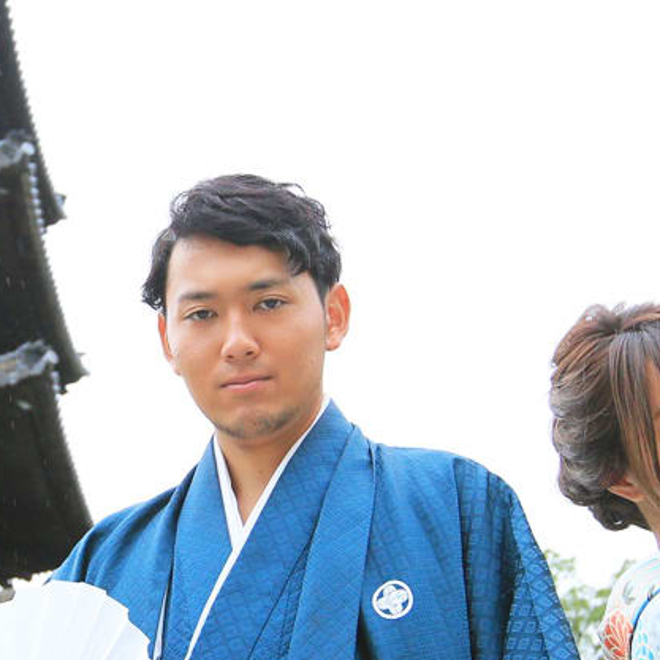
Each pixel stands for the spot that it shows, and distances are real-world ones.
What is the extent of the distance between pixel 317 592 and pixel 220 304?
1.21 ft

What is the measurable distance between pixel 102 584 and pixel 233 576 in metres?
0.23

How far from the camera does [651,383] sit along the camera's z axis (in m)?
1.86

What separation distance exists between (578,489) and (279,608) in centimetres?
58

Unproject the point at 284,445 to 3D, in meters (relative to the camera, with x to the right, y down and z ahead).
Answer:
(-0.06, 0.15, 1.78)

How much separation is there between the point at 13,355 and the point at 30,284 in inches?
81.0

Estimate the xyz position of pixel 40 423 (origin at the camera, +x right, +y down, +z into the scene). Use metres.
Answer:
(-2.05, 0.66, 9.81)

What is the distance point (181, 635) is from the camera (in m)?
1.60

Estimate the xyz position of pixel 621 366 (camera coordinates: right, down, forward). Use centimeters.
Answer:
(39, 5, 189)

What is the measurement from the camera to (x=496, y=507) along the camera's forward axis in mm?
1667

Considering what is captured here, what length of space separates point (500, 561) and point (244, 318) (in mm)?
416

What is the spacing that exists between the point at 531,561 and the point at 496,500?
0.10 metres

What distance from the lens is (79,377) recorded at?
12334 millimetres

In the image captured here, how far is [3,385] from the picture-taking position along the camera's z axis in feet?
29.3

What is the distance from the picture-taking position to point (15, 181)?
389 inches

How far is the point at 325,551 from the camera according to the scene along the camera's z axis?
5.29 ft

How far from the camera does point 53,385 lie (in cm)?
965

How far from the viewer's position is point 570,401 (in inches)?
75.9
